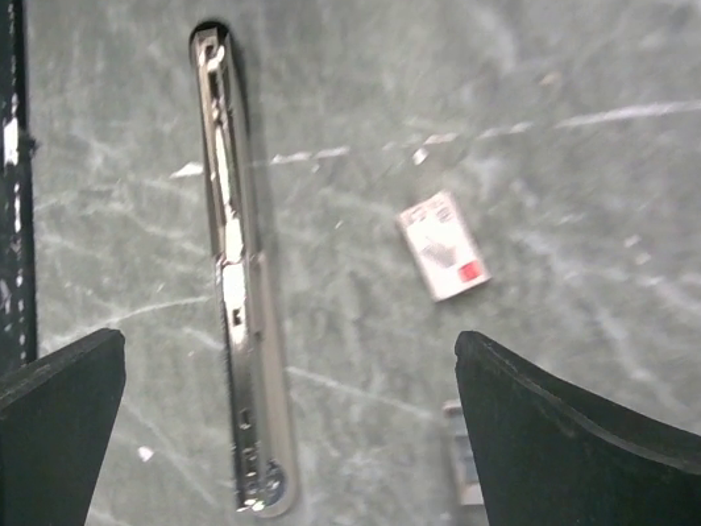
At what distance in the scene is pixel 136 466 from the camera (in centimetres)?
34.3

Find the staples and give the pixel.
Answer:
(461, 455)

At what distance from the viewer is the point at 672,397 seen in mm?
307

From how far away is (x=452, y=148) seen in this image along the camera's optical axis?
33.2cm

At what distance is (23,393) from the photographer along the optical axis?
94 millimetres

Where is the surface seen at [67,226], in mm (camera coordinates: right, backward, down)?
(-186, -362, -24)

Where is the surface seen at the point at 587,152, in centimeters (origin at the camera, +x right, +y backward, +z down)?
(12.8, -32.2, -6.0)

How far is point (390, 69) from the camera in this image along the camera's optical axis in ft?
1.118

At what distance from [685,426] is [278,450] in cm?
21.7

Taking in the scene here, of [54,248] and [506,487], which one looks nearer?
[506,487]

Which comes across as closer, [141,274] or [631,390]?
[631,390]

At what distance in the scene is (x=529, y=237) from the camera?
323mm

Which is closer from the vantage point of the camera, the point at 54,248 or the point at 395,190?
the point at 395,190

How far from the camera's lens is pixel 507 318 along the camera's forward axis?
1.053ft

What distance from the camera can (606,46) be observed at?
1.068ft

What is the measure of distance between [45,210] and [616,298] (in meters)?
0.352

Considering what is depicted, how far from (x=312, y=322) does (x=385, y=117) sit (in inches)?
5.00

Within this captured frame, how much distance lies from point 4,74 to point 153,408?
0.250 metres
